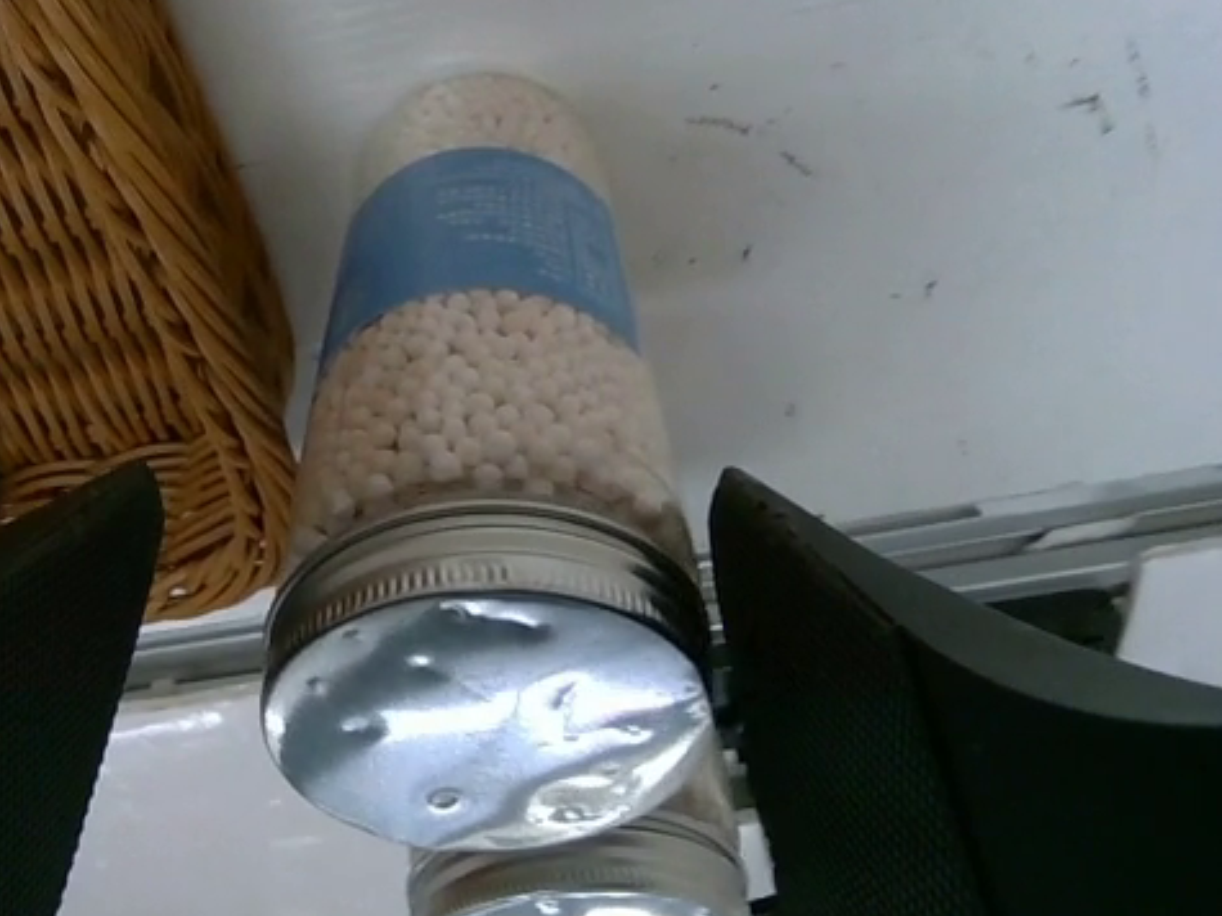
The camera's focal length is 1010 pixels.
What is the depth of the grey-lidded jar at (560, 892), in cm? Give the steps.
Physical span ≈ 5.4 cm
Edge pixels: (410, 915), (743, 864)
Span in the image = √((743 − 410)² + (915 − 864)²) = 337 px
Depth = focal length × physical span ÷ span in the image = 1010 × 5.4 ÷ 337 = 16.2 cm
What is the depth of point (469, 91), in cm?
22.0
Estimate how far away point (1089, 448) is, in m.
0.295
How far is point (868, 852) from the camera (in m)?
0.092
